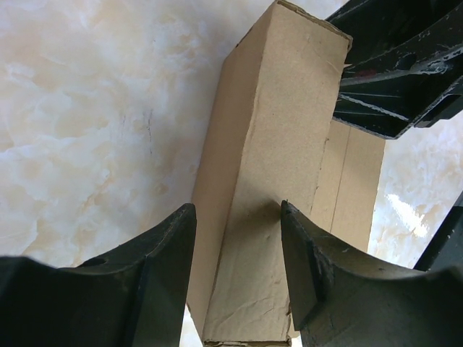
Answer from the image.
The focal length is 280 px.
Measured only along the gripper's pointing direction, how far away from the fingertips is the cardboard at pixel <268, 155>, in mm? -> 20 mm.
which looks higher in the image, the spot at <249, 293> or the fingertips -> The fingertips.
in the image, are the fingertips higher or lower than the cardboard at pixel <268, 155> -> Lower.
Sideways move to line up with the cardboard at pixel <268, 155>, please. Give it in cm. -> Right 1.6 cm.
